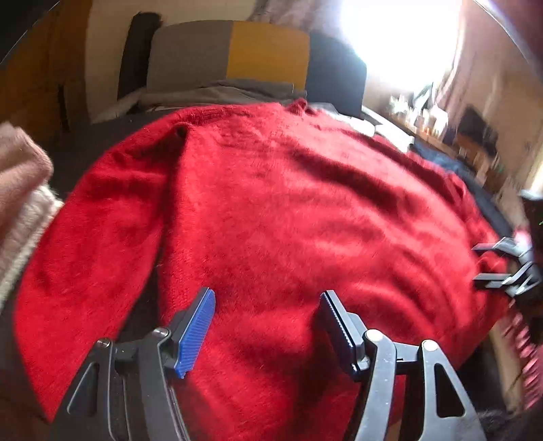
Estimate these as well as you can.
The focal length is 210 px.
depth from camera for pixel (194, 265)
Tell me briefly.
Answer:
It's 4.9 inches away.
depth from camera for pixel (265, 185)
Tell me briefly.
Answer:
It's 7.6 inches away.
depth from camera for pixel (301, 92)
Tell me briefly.
Answer:
It's 31.2 inches away.
depth from camera for pixel (372, 118)
Tell me briefly.
Answer:
It's 35.7 inches away.
depth from camera for pixel (267, 272)
Tell me briefly.
Answer:
It's 5.1 inches away.
depth from camera for pixel (334, 404)
Tell me briefly.
Answer:
It's 3.2 inches away.
